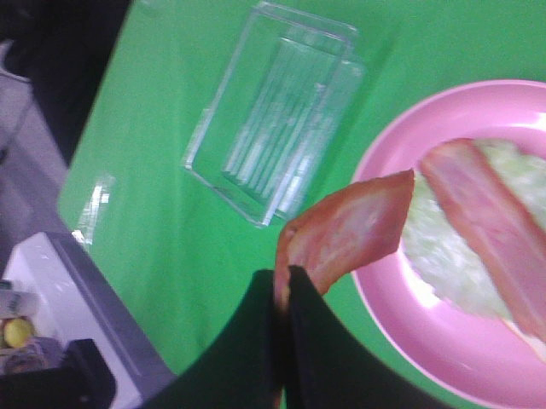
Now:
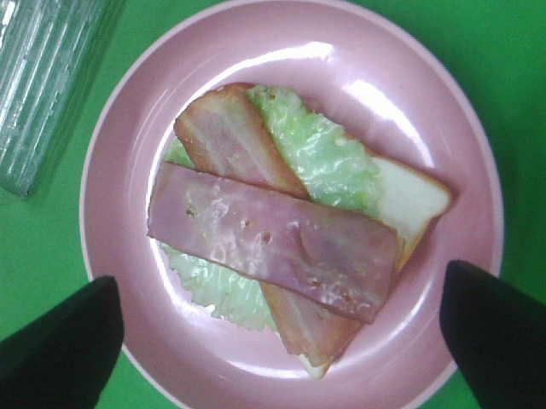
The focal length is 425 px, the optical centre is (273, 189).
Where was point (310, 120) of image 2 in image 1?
[526, 159]
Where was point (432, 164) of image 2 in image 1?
out of view
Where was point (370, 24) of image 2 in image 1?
out of view
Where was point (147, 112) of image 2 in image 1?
[391, 160]
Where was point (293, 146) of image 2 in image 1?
[512, 178]
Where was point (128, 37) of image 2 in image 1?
[374, 115]
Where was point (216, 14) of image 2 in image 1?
[451, 94]
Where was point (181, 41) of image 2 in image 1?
[424, 112]
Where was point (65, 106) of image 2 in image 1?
[324, 162]
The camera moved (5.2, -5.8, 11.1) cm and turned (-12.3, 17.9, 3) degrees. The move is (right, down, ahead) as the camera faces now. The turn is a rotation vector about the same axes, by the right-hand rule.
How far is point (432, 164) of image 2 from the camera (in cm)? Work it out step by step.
In image 1: out of view, so can't triangulate
Depth ≈ 19.5 cm
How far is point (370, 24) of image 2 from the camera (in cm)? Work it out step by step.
In image 1: out of view, so can't triangulate
Depth ≈ 18.5 cm
